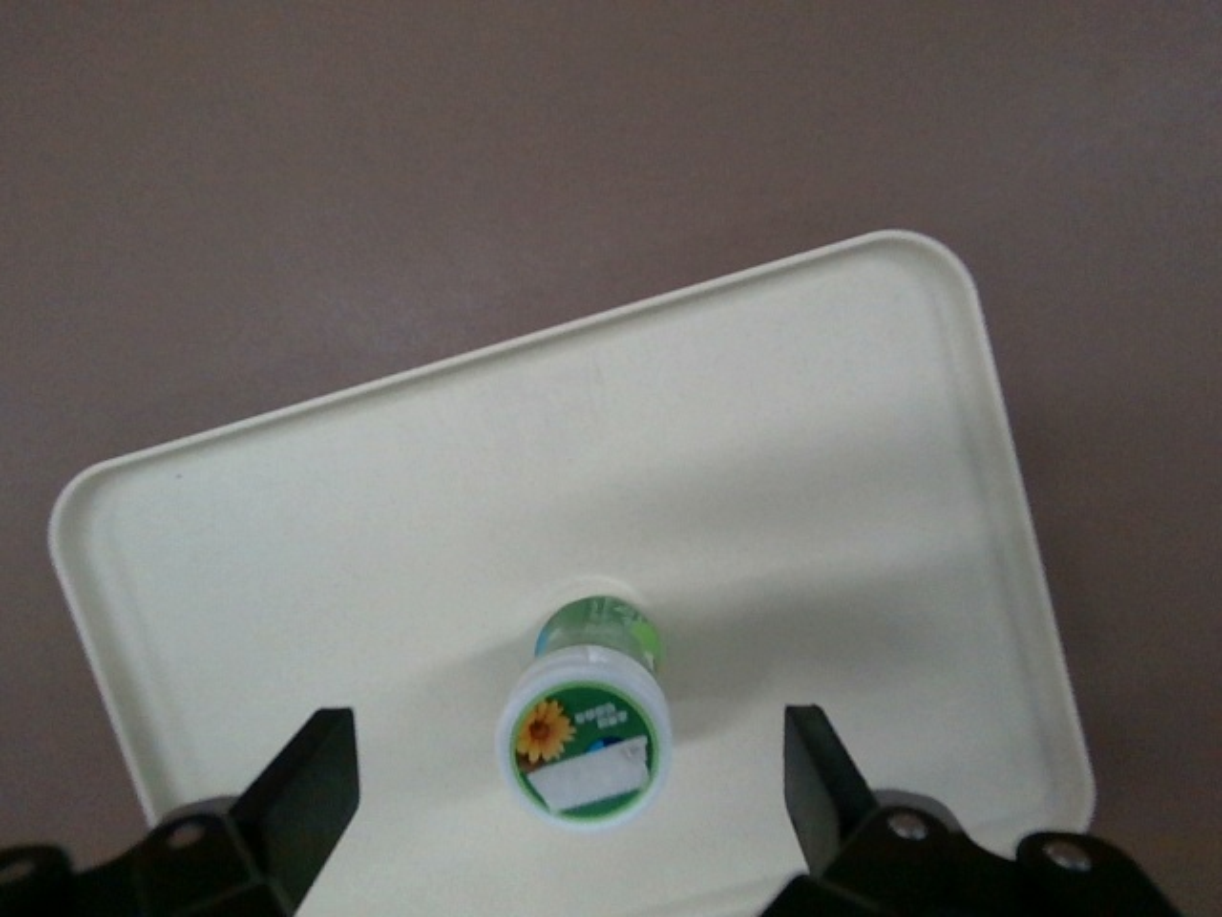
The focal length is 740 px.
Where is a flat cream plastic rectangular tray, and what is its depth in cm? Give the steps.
Position in the image: (804, 459)
Opposite edges: (132, 774), (1030, 518)
Apparent size = √((1030 - 132)² + (774 - 518)²) = 934 px
Physical size ≈ 38.3 cm
Depth = focal length · physical size / apparent size = 740 · 38.3 / 934 = 30.3 cm
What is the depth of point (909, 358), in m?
0.290
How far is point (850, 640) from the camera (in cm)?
30.1
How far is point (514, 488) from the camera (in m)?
0.300
